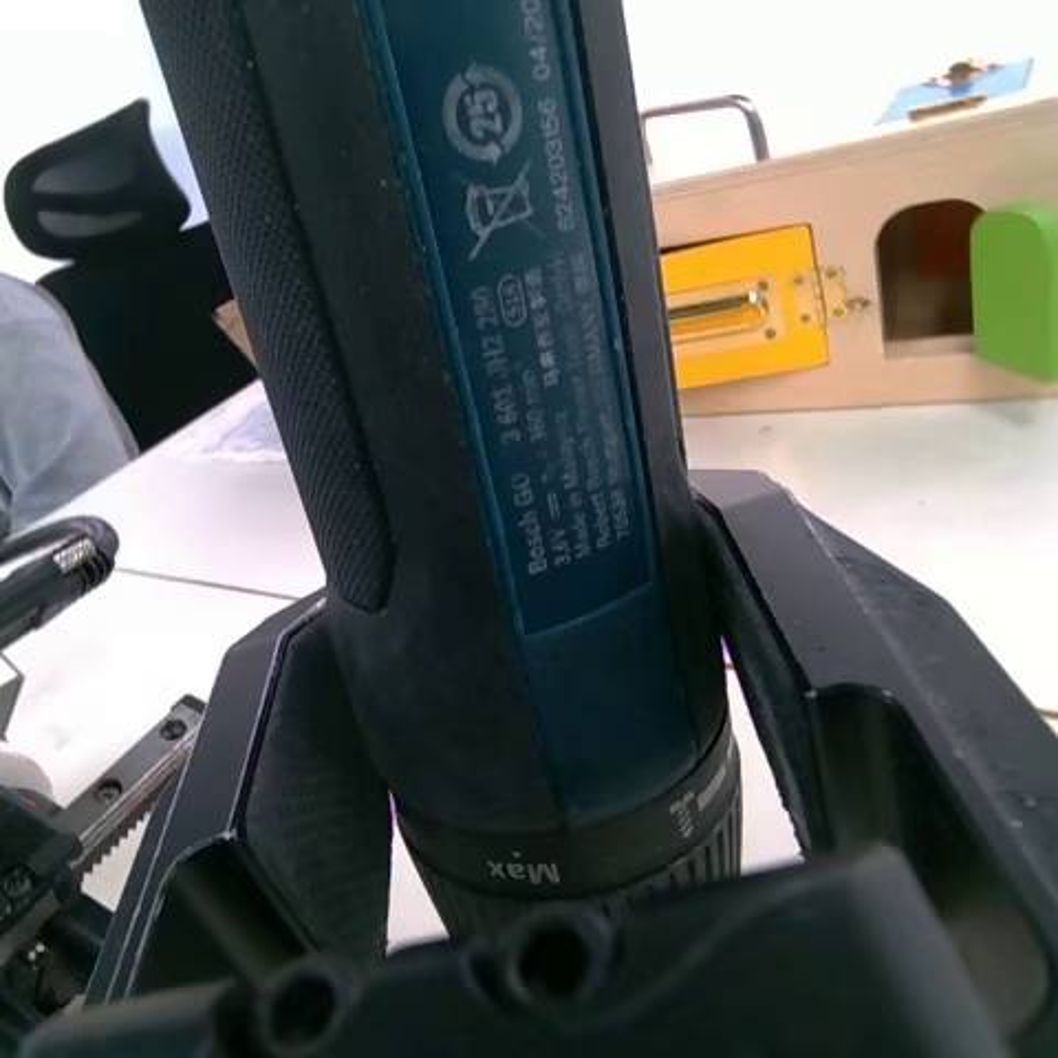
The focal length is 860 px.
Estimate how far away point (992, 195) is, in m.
0.330
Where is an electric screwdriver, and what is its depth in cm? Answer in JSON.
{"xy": [470, 373], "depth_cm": 6.0}
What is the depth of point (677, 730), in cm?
7.5
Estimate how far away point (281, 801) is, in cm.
6.7
